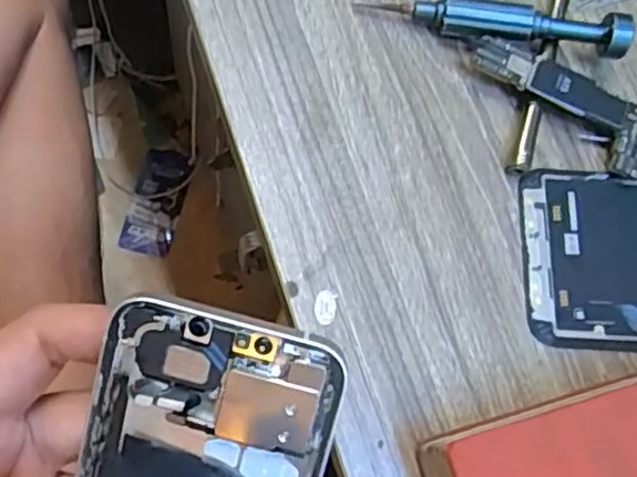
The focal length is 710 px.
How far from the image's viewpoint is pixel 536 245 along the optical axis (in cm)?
26.9

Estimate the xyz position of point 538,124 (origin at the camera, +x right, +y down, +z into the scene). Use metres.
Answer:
(0.086, -0.045, 0.282)

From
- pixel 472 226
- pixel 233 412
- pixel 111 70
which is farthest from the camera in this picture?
pixel 111 70

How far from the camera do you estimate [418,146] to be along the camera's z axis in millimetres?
277

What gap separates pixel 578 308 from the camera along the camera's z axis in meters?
0.265

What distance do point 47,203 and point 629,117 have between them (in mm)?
320

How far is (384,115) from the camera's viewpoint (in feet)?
0.917

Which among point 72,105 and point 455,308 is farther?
point 72,105

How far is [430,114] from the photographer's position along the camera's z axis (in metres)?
0.281

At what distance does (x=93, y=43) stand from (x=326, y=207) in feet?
2.945

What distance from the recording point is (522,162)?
0.273 metres

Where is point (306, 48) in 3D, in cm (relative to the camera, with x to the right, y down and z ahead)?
(-0.5, -7.6, 28.4)

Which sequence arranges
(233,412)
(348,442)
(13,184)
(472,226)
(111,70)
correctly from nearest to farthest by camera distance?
(233,412)
(348,442)
(472,226)
(13,184)
(111,70)

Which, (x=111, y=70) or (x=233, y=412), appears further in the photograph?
(x=111, y=70)

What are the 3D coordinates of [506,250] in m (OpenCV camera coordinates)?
(0.070, 0.004, 0.270)

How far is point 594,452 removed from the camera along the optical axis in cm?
21.0

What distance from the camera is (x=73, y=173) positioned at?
0.433 metres

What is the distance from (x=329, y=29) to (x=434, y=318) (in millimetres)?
123

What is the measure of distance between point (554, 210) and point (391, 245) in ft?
0.213

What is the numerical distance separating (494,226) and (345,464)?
4.09 inches

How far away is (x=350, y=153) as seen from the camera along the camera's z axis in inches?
10.78

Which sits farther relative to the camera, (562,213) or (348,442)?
(562,213)

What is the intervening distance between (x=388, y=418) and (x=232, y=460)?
58 mm
